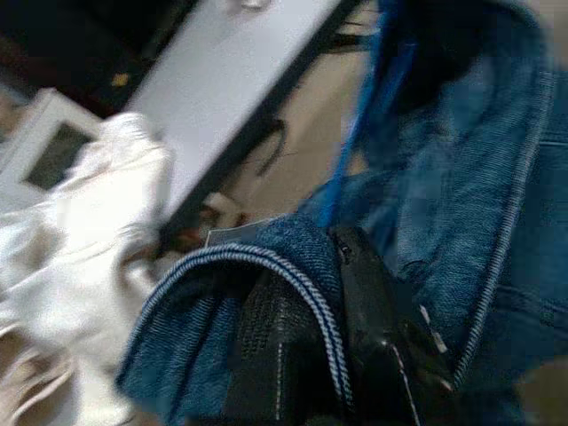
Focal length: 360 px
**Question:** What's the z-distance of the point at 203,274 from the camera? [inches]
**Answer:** I'd say 3.3 in.

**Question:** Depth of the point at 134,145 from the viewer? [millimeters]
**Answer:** It's roughly 402 mm from the lens.

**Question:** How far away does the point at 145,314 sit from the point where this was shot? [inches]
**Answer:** That's 3.3 in.

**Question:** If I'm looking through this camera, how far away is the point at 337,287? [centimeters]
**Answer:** It's roughly 6.9 cm from the lens.

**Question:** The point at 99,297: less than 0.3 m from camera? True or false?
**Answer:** True.

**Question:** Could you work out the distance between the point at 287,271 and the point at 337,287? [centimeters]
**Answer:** Looks like 1.0 cm.

